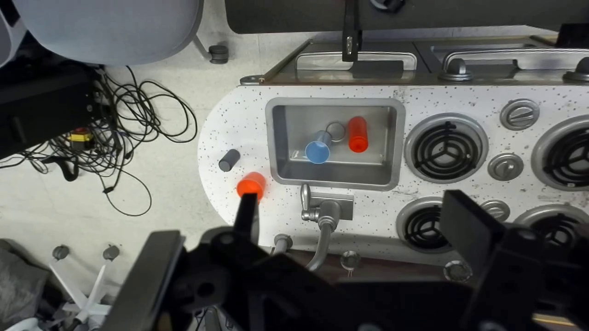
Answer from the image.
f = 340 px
true width of the sink located at 340,173: 17 centimeters
the sink located at 340,173 long side: 26 centimeters
the red bottle located at 357,133–the sink located at 340,173 distance: 11 centimeters
